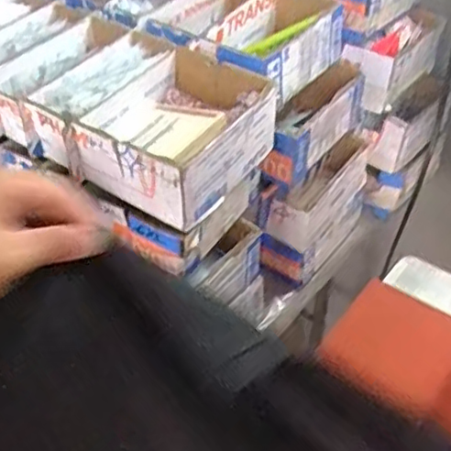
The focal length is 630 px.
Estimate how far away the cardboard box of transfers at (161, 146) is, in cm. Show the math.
Endpoints: (118, 198), (249, 71)
Actual size: about 18.5 cm
Apparent size = sqrt((249 - 118)^2 + (198 - 71)^2) = 182 px
Distance from the camera = focal length * actual size / apparent size = 630 * 18.5 / 182 = 64.0 cm
